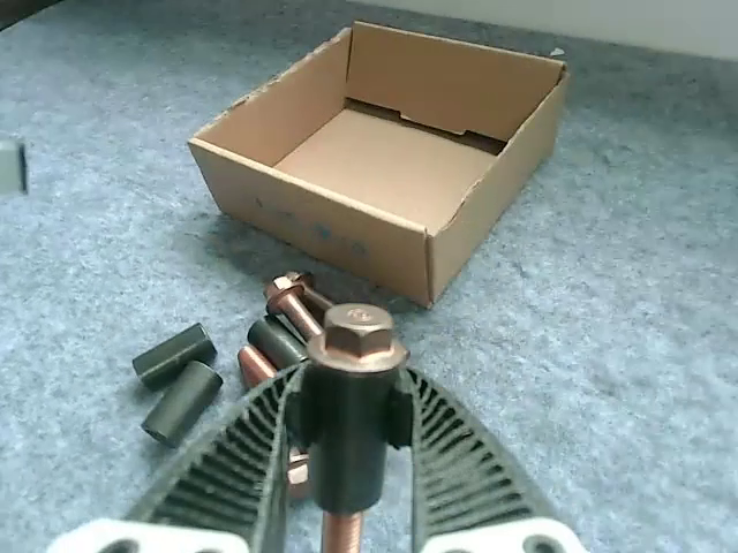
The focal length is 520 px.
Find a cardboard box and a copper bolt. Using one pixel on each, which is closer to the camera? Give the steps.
Cardboard box: at (383, 154), depth ≈ 33.6 cm
Copper bolt: at (341, 529), depth ≈ 11.9 cm
Compare the depths: 11.9 < 33.6
Answer: copper bolt
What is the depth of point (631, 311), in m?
0.241
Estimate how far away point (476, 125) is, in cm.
32.5
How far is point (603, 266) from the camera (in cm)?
26.0
